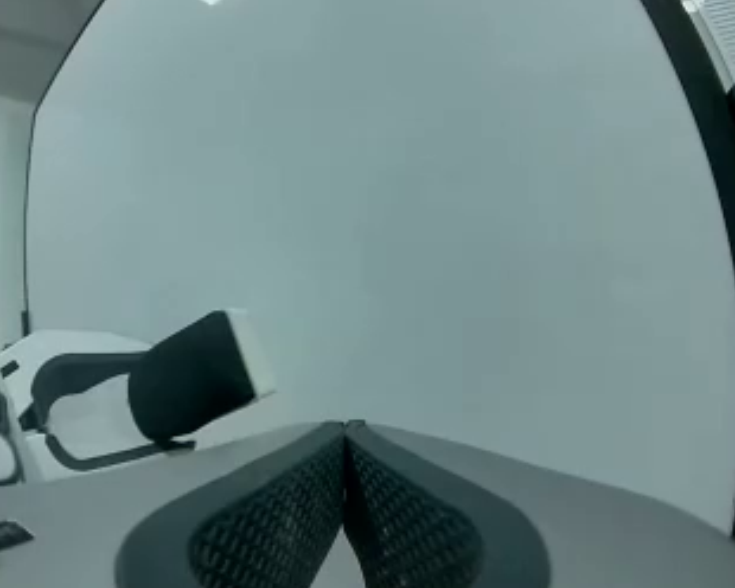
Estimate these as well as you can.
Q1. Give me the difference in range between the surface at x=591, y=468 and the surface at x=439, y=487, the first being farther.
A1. about 0.064 metres

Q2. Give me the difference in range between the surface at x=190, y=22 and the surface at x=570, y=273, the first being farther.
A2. about 0.113 metres

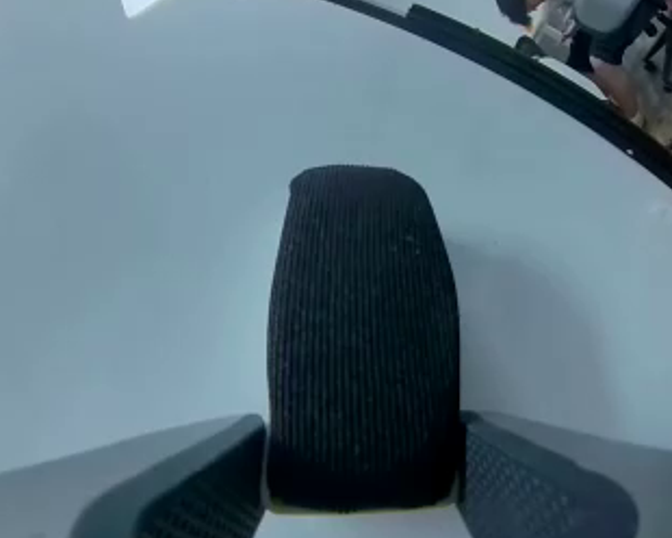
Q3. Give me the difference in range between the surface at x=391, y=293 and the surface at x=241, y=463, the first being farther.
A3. about 0.022 metres

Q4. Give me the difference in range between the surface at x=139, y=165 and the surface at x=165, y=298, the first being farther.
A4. about 0.021 metres

